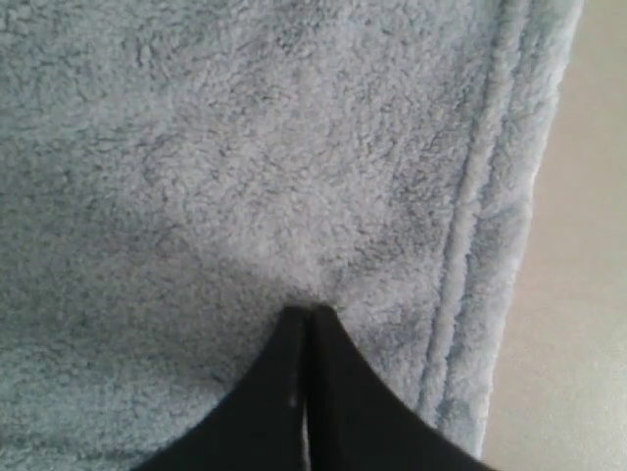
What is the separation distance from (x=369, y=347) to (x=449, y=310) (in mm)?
23

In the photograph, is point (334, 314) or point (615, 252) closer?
point (334, 314)

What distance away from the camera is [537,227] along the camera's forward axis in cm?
13.5

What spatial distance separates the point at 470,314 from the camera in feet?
0.424

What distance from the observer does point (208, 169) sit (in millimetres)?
110

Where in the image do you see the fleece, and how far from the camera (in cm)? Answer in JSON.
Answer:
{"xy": [245, 147], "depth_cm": 11.1}

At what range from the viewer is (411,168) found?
0.397 ft

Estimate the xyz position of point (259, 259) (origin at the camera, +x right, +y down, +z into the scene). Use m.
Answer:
(-0.013, 0.011, 0.115)

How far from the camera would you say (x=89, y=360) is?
4.28 inches

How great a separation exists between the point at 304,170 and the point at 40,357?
7.1 centimetres

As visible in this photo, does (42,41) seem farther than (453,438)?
No

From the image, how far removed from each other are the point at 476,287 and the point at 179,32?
3.77 inches

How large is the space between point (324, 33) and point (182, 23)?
32 millimetres

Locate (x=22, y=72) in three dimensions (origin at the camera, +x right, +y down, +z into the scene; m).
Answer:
(-0.059, -0.029, 0.100)

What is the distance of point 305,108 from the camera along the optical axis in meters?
0.113

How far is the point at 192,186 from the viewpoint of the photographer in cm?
11.0

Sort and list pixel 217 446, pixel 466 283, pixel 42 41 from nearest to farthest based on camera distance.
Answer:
pixel 217 446
pixel 42 41
pixel 466 283

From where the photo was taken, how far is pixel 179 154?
10.8 centimetres
